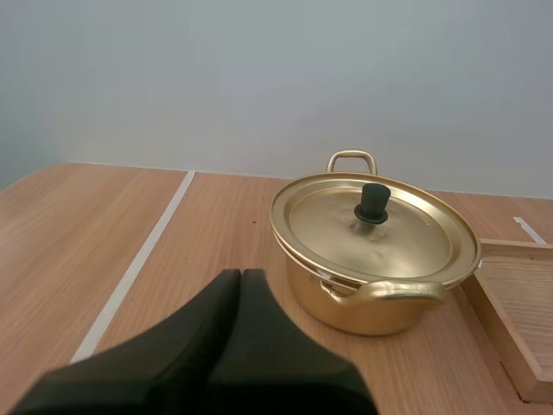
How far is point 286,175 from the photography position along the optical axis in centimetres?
50.2

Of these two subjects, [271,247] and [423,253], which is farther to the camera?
[271,247]

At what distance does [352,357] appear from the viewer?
0.840ft

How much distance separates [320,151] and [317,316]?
0.27 metres

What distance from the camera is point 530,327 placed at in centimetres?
28.0

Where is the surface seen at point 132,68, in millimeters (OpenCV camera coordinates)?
(-193, -177, 428)

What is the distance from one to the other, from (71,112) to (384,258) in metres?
0.46

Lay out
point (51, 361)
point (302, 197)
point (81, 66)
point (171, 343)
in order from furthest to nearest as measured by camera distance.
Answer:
point (81, 66) → point (302, 197) → point (51, 361) → point (171, 343)

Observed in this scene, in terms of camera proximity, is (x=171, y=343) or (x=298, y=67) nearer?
(x=171, y=343)

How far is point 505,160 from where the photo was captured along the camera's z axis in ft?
1.54

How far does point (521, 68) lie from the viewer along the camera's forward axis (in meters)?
0.41

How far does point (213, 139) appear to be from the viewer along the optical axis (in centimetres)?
47.7

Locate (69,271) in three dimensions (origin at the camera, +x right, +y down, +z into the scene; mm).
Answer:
(-201, 61, 314)

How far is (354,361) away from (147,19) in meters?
0.43

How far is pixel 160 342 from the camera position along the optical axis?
0.07 meters

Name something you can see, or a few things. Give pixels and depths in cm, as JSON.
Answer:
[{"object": "black knob", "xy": [373, 203], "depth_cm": 27.2}, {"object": "lid", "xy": [406, 238], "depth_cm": 26.7}]

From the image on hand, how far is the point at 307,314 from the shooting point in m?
0.29

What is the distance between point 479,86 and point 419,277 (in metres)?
0.32
